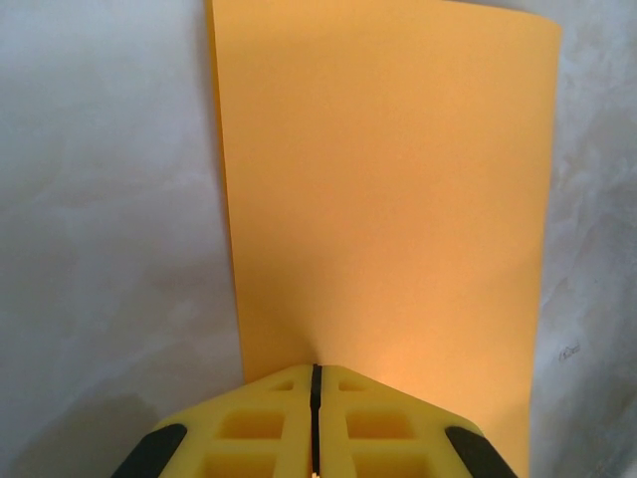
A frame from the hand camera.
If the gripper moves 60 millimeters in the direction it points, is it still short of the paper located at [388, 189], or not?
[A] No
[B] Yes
[A] No
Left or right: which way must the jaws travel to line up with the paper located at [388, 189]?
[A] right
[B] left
[A] right
